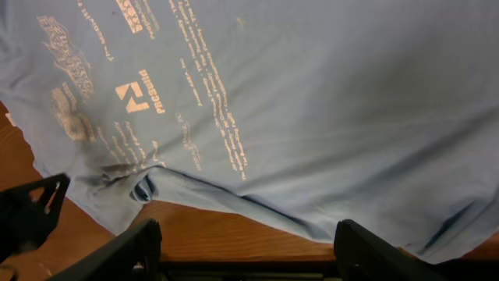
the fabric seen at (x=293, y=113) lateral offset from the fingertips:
4.5 cm right
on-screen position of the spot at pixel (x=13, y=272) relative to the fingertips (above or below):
below
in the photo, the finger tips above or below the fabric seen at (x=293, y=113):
below
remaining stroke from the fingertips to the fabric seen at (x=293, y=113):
17.1 cm
